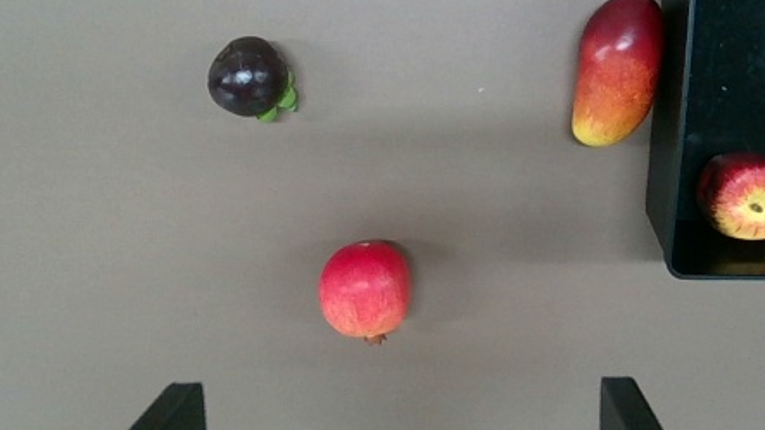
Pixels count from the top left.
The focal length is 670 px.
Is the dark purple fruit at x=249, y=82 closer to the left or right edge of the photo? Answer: left
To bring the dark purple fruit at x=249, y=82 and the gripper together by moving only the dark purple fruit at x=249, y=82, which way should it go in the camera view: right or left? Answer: right
